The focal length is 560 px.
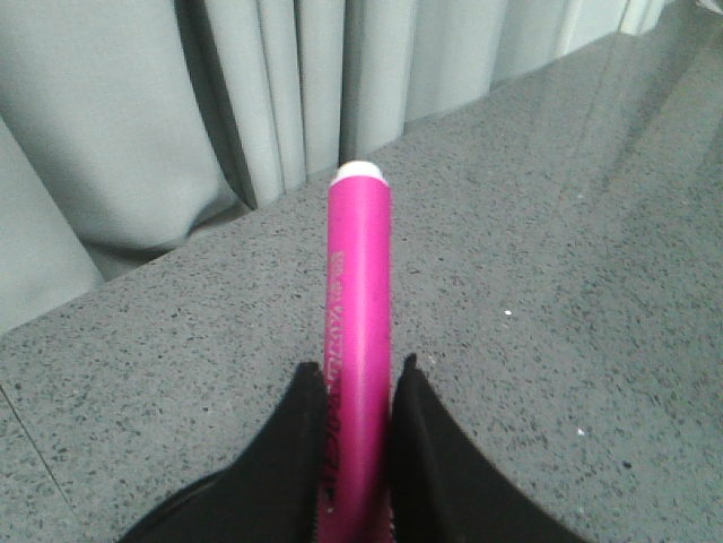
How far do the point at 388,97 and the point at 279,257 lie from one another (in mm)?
171

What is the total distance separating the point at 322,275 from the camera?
32.3 centimetres

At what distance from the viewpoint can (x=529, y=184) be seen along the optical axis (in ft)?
1.323

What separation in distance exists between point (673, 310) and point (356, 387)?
27.6cm

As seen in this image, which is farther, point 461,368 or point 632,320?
point 632,320

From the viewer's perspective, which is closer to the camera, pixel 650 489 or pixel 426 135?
pixel 650 489

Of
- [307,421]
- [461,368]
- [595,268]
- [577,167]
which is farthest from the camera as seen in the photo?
[577,167]

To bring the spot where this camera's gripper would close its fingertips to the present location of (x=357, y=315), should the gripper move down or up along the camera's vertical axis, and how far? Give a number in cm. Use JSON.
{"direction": "up", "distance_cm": 2.0}

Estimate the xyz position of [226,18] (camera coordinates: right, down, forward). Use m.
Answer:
(-0.073, -0.124, 0.303)

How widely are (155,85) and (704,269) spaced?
34.0 cm

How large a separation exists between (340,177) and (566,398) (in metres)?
0.198

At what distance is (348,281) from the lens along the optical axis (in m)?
0.111

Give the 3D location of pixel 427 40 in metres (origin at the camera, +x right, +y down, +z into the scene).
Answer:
(0.053, -0.169, 0.455)

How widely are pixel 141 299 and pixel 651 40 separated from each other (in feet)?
1.986

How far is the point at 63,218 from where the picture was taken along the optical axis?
0.286 metres

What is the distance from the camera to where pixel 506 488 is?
0.073 m

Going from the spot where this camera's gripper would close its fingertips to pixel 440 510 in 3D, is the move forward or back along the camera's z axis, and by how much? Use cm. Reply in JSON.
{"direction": "back", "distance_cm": 5.0}

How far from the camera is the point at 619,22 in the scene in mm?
632

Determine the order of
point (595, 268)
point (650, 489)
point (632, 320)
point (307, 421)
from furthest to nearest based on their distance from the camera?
point (595, 268), point (632, 320), point (650, 489), point (307, 421)

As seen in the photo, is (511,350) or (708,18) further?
(708,18)

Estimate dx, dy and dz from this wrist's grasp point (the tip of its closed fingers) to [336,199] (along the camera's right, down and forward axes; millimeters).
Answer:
(-5, -44, 4)

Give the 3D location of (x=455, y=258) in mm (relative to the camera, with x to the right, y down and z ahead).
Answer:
(57, 6, 340)

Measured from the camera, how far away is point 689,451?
0.820 feet

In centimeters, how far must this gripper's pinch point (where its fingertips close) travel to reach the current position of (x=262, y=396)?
15.6

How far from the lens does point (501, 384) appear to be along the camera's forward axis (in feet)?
0.894

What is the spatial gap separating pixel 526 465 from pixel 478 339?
2.71 inches

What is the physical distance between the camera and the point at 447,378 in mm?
273
